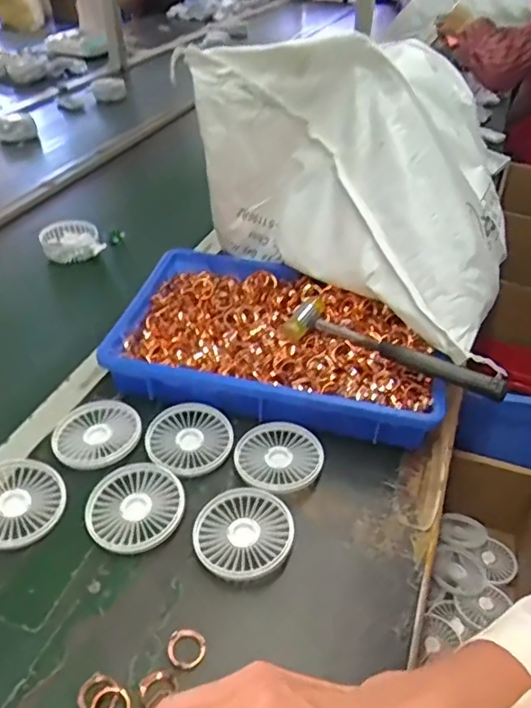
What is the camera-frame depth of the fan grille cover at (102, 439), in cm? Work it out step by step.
Edge pixels: (51, 435), (141, 434)
Actual size across the line of sight ≈ 9.3 cm
Apparent size = √((141 - 51)² + (435 - 434)²) = 90 px
Focal length ≈ 570 px
Distance from the camera = focal length × actual size / apparent size = 570 × 9.3 / 90 = 58.9 cm
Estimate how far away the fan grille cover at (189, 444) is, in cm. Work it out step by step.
Edge pixels: (144, 440), (233, 440)
Actual size across the line of sight ≈ 9.3 cm
Apparent size = 233 - 144 = 89 px
Distance from the camera = focal length × actual size / apparent size = 570 × 9.3 / 89 = 59.6 cm
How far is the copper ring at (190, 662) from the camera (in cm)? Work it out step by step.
Edge pixels: (186, 628), (186, 671)
Actual size across the line of sight ≈ 3.3 cm
Apparent size = 671 - 628 = 43 px
Distance from the camera = focal length × actual size / apparent size = 570 × 3.3 / 43 = 43.7 cm
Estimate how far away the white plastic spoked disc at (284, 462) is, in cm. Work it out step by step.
Edge pixels: (233, 458), (324, 458)
Actual size across the line of sight ≈ 9.2 cm
Apparent size = 324 - 233 = 91 px
Distance from the camera = focal length × actual size / apparent size = 570 × 9.2 / 91 = 57.6 cm
